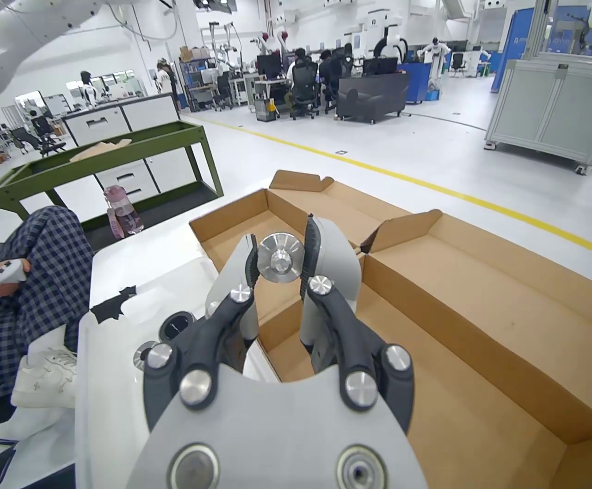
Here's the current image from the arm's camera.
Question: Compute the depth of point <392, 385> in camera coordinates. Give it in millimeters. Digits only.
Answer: 62

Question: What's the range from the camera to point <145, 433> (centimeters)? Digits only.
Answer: 26.9

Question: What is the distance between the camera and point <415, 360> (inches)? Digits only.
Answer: 11.3

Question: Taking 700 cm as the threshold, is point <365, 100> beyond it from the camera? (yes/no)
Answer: no

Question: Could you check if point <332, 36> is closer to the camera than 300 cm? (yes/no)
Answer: no

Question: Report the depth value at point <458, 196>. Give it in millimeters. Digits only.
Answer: 1628

